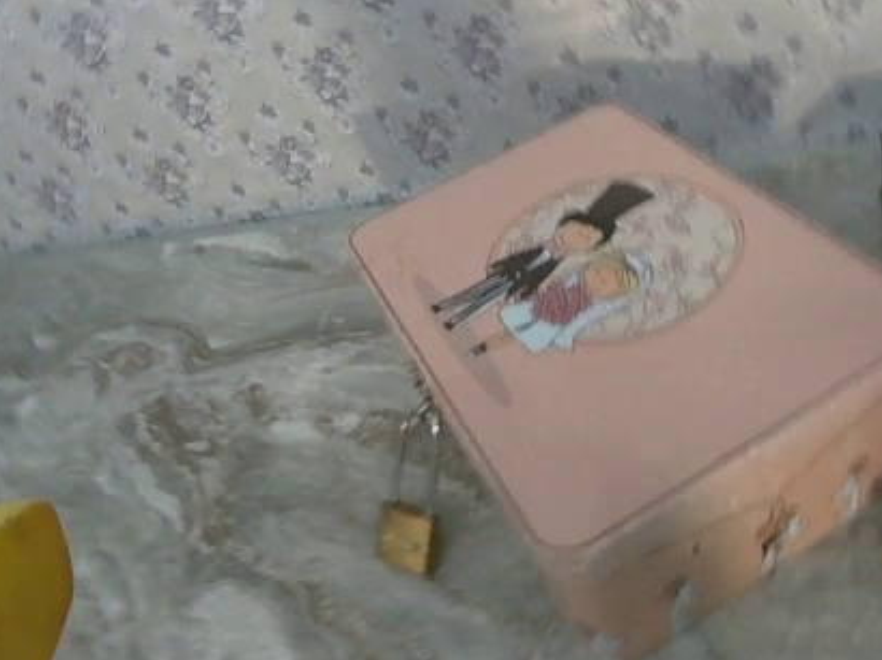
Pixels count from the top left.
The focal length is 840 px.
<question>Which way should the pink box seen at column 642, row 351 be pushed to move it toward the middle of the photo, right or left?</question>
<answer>left</answer>
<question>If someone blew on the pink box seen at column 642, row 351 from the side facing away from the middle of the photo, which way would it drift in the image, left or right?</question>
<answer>left</answer>
